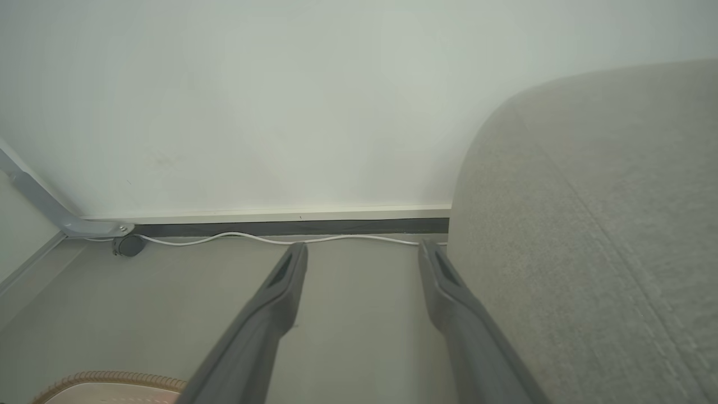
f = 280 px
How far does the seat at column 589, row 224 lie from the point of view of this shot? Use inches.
It's 5.2 in away.

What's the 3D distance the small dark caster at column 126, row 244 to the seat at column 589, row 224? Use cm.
The distance is about 88.2 cm.

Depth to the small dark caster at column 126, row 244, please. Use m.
Depth: 0.678 m.

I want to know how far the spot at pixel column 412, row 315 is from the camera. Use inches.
The depth is 18.5 in.

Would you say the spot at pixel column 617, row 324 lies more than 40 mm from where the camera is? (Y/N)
Y

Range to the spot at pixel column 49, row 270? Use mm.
Its depth is about 669 mm.

